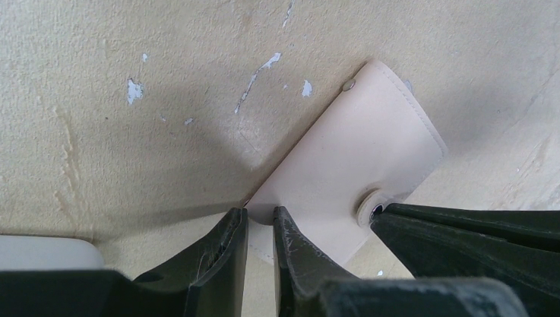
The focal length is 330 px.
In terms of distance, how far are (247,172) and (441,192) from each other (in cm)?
15.3

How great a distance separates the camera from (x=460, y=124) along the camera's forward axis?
0.20 m

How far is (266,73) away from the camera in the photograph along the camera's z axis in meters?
0.13

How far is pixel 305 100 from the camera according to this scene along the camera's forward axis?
0.15 meters

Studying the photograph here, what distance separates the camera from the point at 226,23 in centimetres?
11.8

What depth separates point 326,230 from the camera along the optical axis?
0.17 metres

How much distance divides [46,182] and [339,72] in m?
0.12

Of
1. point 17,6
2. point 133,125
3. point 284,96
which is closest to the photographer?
point 17,6

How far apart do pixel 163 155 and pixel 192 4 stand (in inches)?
2.24

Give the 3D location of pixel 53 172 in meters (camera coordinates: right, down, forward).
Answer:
(-0.080, 0.005, 0.114)

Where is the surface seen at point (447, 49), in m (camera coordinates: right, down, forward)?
(0.089, -0.057, 0.172)

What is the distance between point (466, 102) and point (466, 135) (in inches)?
1.03

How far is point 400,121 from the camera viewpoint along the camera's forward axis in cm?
15.5

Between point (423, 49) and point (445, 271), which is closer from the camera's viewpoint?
point (445, 271)

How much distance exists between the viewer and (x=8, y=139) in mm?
104

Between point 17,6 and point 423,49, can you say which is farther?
point 423,49

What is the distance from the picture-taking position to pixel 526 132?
0.25 meters

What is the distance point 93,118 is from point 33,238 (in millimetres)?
50

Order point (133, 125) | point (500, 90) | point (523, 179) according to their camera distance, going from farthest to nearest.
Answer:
1. point (523, 179)
2. point (500, 90)
3. point (133, 125)

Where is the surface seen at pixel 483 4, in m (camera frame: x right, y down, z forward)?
(0.106, -0.080, 0.170)

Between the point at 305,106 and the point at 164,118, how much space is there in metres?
0.06

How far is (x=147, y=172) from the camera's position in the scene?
0.425 ft

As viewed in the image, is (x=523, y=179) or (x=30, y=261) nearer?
(x=30, y=261)
